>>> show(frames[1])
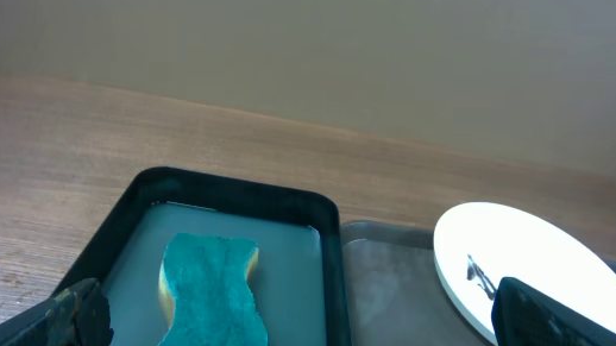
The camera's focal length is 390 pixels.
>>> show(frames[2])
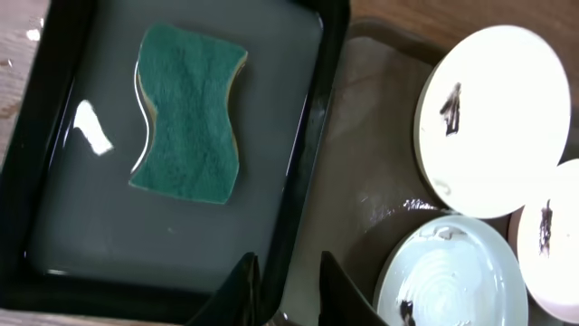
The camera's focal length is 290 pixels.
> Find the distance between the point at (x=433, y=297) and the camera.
12in
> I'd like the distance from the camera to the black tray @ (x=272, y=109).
10in
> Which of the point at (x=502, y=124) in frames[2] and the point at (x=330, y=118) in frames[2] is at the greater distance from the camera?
the point at (x=502, y=124) in frames[2]
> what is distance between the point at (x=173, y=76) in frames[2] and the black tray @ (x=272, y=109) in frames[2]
3in
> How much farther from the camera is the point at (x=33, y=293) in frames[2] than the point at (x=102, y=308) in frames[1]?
4in
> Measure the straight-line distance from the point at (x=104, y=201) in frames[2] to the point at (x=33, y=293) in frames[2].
3in
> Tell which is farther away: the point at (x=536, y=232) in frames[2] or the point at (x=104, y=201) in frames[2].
the point at (x=536, y=232) in frames[2]
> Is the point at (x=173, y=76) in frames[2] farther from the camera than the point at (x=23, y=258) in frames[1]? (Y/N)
N
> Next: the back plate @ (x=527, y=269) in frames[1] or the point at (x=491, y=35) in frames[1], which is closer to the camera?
the back plate @ (x=527, y=269) in frames[1]
